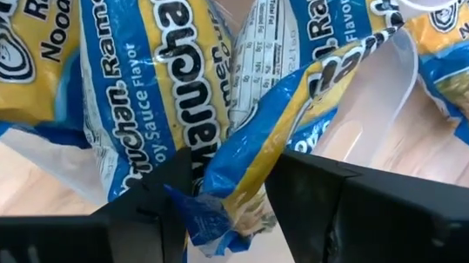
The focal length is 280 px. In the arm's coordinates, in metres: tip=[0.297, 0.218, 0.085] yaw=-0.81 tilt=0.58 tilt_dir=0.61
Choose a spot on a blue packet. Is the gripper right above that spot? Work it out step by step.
Blue packet: pixel (5, 81)
Where the gripper would land: (227, 160)
Offset right in the image ~ -0.076 m
Offset up in the image ~ 0.024 m
Image right, in the arm's axes = (cos(yaw), sin(yaw)) = (cos(-0.81), sin(-0.81)) = (0.689, -0.724)
Image up, in the arm's axes = (-sin(yaw), cos(yaw)) = (0.724, 0.689)
Move = offset right * image right + offset up * image up = -0.076 * (0.689, -0.724) + 0.024 * (0.724, 0.689) = (-0.035, 0.072) m
Goal = tip + move = (0.297, 0.218) + (-0.035, 0.072) = (0.262, 0.290) m
Distance to move = sqrt((-0.035)**2 + 0.072**2) = 0.080 m
Lined up (within 0.02 m)? 0.080 >= 0.02, so no
